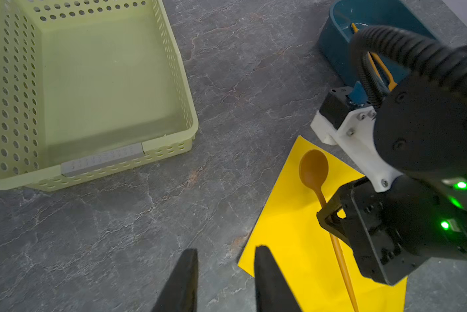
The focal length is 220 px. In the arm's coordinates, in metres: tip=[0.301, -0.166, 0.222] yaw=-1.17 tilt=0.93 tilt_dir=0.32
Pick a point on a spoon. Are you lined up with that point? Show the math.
Spoon: pixel (314, 162)
Spot straight below the gripper: (202, 256)
Error right in the picture ~ 0.142 m
Error up in the picture ~ 0.102 m
Picture right, in the arm's axes = (cos(yaw), sin(yaw)) = (cos(-1.17), sin(-1.17)) = (0.390, -0.921)
Picture up, in the arm's axes = (-sin(yaw), cos(yaw)) = (0.921, 0.390)
Move = error right * picture right + error up * picture up = 0.142 * (0.390, -0.921) + 0.102 * (0.921, 0.390) = (0.149, -0.091) m
Goal = tip + move = (0.301, -0.166) + (0.149, -0.091) = (0.450, -0.257) m
Distance to move = sqrt(0.149**2 + (-0.091)**2) = 0.175 m
Lined up (within 0.02 m)? 0.175 >= 0.02, so no
